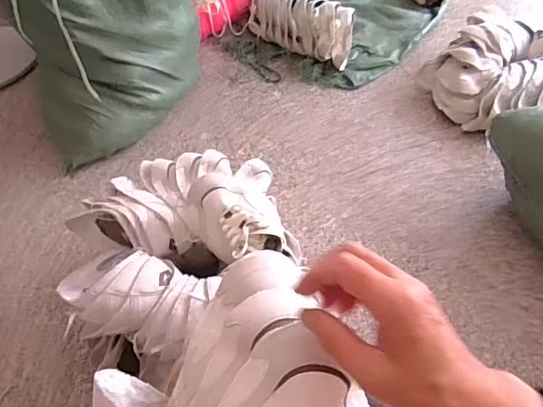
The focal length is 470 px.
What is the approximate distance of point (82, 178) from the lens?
125.5 cm

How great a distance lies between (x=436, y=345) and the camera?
261mm

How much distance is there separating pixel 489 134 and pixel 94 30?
94.4 centimetres

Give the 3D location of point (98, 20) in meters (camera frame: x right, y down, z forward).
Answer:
(-0.393, -0.418, 1.094)

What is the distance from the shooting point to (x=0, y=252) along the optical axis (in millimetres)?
1133

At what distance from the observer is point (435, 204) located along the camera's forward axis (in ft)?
3.75

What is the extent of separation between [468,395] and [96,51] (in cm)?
112.7

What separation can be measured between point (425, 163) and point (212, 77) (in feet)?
2.40

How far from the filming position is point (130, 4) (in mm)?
1115

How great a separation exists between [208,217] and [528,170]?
682 mm

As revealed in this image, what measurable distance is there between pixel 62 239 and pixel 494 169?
1090mm

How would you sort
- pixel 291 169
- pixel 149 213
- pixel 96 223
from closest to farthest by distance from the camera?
1. pixel 149 213
2. pixel 96 223
3. pixel 291 169

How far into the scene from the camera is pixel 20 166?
4.264 feet

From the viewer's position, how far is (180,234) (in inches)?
34.56

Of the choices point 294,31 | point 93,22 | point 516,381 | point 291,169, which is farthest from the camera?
point 294,31

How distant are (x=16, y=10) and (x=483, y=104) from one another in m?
1.16

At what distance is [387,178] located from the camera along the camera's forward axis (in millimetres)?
1200

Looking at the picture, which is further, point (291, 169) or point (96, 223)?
point (291, 169)

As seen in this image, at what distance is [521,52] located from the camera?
139.9 centimetres

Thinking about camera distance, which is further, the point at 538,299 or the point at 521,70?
the point at 521,70

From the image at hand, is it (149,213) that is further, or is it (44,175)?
(44,175)

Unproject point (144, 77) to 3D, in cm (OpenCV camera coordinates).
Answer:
(-32.4, -32.6, 122.4)

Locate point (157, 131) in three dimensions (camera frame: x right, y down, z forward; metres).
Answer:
(-0.323, -0.206, 1.358)
